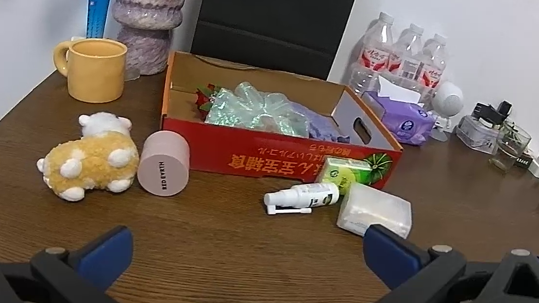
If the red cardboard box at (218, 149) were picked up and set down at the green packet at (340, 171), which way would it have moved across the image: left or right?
right
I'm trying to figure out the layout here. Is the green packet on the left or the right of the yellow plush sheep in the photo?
right
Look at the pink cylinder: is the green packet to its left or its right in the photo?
right
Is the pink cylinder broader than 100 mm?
No
